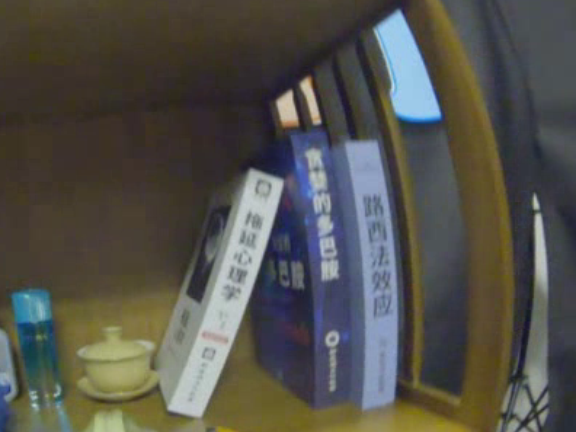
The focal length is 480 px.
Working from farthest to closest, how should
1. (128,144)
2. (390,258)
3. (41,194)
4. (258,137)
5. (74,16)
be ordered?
1. (258,137)
2. (128,144)
3. (41,194)
4. (390,258)
5. (74,16)

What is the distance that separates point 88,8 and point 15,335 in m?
0.422

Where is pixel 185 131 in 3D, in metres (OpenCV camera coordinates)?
(-0.125, -0.124, 0.593)

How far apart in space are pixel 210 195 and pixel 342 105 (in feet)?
0.758

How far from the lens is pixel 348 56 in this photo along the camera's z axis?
440 millimetres

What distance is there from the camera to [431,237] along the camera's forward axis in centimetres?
78.1

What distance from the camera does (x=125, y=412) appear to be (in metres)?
0.400

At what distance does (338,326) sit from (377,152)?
170 millimetres

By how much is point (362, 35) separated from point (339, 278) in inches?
9.72

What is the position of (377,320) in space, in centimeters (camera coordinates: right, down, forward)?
(8.0, 9.5, 39.0)

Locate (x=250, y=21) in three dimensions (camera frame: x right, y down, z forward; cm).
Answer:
(-1.6, -18.2, 36.7)

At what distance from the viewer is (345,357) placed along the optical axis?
0.404m

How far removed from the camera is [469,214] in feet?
1.072

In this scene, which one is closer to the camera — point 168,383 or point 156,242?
point 168,383

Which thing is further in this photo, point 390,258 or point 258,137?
point 258,137

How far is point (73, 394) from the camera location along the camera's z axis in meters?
0.443

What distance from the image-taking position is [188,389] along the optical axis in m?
0.386

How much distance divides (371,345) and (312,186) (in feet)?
0.517

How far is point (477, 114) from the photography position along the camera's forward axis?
0.307 meters

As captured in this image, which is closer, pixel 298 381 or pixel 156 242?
pixel 298 381

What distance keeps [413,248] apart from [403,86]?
49.0cm

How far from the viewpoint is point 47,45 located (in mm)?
326

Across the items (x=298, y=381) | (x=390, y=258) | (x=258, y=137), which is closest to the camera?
(x=390, y=258)
